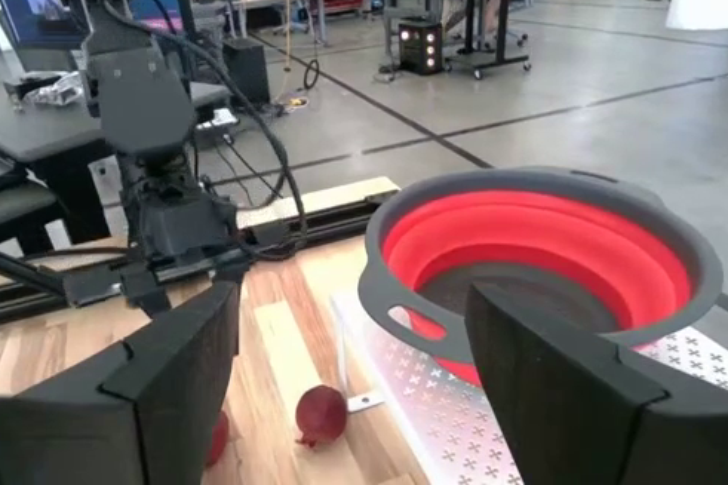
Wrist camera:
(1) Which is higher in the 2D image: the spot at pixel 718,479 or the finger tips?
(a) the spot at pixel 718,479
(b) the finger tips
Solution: (b) the finger tips
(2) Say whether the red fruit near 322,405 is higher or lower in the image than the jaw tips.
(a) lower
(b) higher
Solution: (a) lower
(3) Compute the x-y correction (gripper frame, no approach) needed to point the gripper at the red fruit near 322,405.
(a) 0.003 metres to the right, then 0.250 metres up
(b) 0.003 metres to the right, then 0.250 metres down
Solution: (b) 0.003 metres to the right, then 0.250 metres down
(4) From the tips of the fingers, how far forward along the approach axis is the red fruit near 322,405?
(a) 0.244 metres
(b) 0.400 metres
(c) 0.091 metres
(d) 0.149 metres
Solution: (a) 0.244 metres
